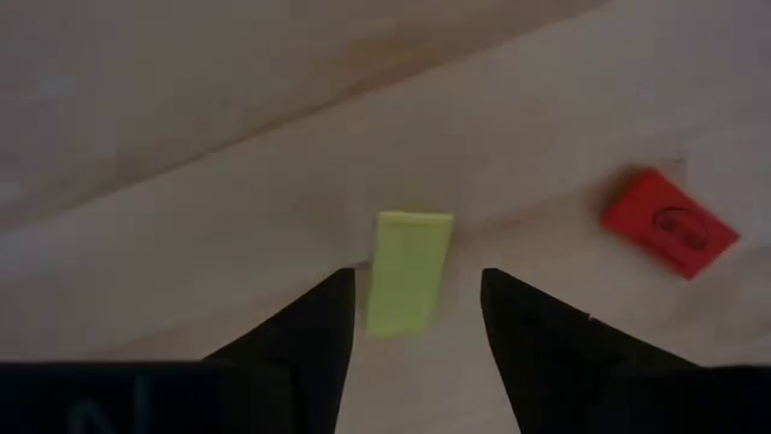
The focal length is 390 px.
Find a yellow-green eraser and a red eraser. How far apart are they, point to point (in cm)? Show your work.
Yellow-green eraser: at (413, 234), depth ≈ 11.8 cm
Red eraser: at (657, 217), depth ≈ 12.2 cm
Offset in the image plane ≈ 7.8 cm
Depth offset = 12.2 - 11.8 = 0.4 cm
Distance = sqrt(offset in the image plane^2 + depth offset^2) = sqrt(7.8^2 + 0.4^2) = 7.8 cm
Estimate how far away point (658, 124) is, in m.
0.11
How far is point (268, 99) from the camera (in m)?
0.10
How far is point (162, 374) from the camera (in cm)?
3.5
